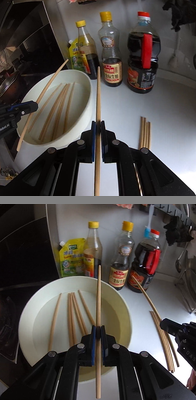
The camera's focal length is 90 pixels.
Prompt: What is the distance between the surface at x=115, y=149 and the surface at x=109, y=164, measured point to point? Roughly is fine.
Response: approximately 0.16 meters

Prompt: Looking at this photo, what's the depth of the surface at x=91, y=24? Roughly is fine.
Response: approximately 0.30 meters

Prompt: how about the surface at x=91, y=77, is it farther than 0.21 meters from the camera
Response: yes

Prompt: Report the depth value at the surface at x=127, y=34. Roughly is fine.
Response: approximately 0.28 meters

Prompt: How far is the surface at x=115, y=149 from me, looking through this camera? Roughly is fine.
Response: approximately 0.07 meters

